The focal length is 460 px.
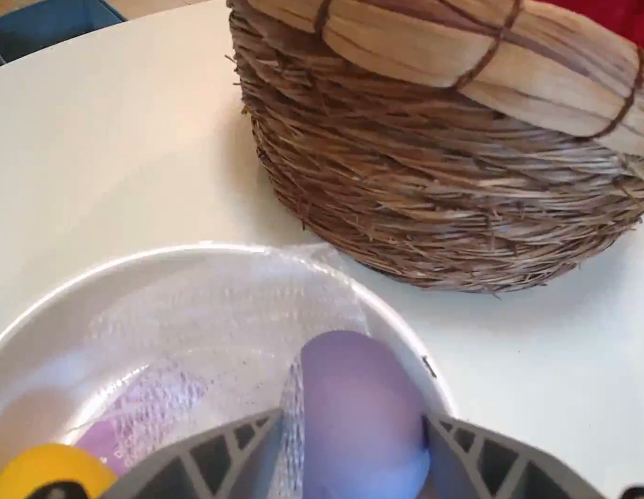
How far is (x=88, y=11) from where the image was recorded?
51.66 inches

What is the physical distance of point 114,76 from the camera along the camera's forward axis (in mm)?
278

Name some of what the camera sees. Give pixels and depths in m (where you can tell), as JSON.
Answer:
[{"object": "smooth yellow egg", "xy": [41, 477]}, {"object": "round woven straw-and-wicker basket", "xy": [469, 151], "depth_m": 0.134}, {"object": "smooth matte purple egg", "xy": [358, 431], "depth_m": 0.118}]

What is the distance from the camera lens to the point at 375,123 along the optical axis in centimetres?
14.3

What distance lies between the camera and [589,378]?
18.9 cm

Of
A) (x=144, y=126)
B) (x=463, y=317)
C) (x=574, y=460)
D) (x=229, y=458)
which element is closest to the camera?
(x=229, y=458)

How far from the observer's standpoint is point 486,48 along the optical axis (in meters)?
0.106

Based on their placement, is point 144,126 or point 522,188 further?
point 144,126

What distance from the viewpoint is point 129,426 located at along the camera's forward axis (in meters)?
0.135

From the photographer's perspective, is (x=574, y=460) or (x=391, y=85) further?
(x=574, y=460)

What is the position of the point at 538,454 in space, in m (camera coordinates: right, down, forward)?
(0.044, 0.042, 0.086)

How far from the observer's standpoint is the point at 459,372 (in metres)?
0.185

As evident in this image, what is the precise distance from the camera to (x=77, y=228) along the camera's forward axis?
8.15 inches

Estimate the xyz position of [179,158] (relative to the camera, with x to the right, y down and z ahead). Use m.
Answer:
(-0.074, -0.048, 0.241)

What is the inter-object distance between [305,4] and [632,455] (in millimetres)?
209

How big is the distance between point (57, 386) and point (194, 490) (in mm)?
74

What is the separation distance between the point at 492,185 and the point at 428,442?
7.9 cm

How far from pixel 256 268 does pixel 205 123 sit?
14.7cm
